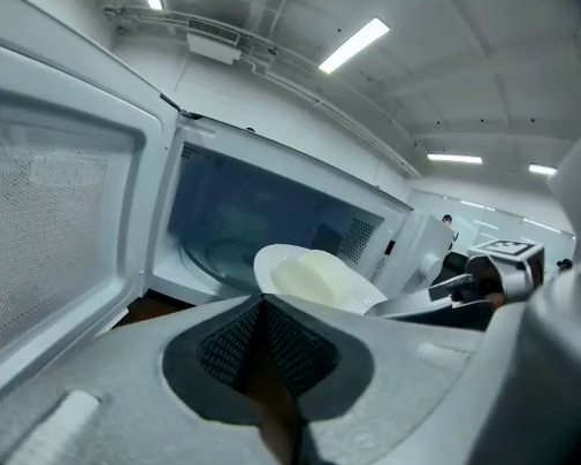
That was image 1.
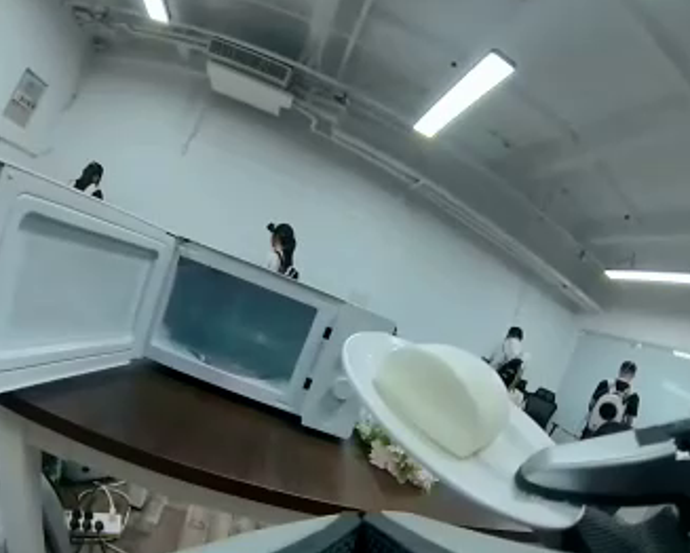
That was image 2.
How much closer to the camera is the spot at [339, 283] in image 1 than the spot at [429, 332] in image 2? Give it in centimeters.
372.5 centimeters
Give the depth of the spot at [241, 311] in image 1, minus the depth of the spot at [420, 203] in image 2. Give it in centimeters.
-391.1 centimeters
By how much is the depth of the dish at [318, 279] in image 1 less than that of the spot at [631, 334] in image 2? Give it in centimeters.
333.7 centimeters
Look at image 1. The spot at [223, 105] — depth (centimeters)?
about 246.2 centimeters
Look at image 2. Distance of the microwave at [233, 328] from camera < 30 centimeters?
nope
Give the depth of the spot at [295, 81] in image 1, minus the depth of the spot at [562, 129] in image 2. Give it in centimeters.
-46.8 centimeters
